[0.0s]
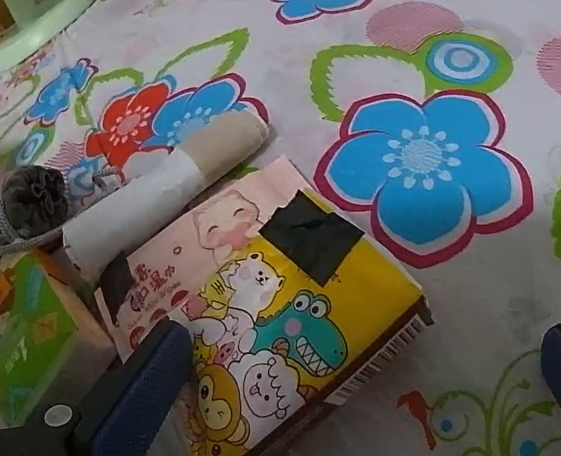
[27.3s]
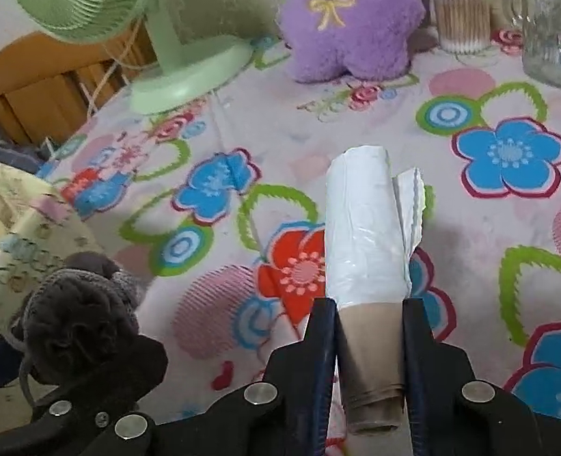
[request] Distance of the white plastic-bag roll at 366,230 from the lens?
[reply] 13 centimetres.
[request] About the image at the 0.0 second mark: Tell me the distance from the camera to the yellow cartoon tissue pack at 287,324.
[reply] 10 centimetres.
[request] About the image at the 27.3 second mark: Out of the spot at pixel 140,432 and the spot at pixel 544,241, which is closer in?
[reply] The spot at pixel 140,432.
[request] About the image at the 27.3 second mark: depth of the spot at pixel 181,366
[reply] 22 centimetres.
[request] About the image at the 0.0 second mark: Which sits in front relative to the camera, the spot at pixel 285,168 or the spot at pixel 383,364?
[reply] The spot at pixel 383,364.
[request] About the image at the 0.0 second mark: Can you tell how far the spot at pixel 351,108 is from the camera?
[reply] 18 centimetres.
